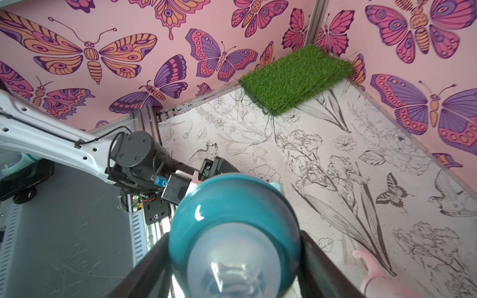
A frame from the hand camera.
What is the longest measurement of the green grass mat? No need to be exact.

342 mm

Which is closest to the camera between the pink bottle and the teal nipple collar?

the teal nipple collar

